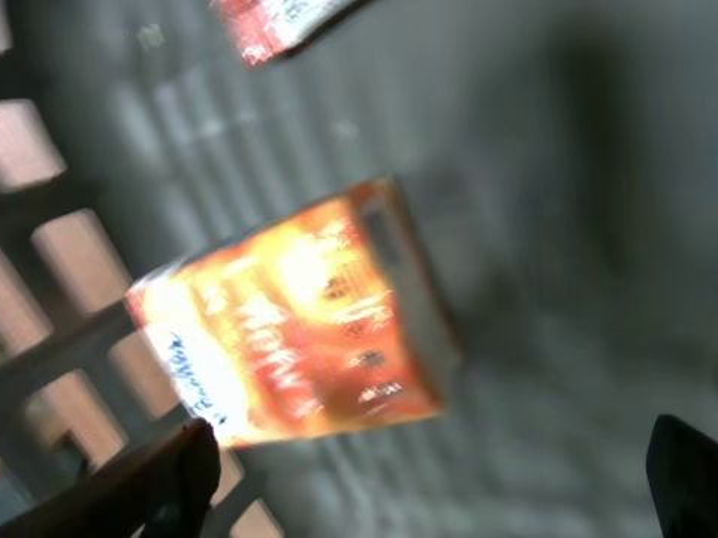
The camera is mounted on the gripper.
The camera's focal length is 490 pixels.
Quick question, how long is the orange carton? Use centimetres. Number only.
7.6

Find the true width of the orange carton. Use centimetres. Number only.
5.1

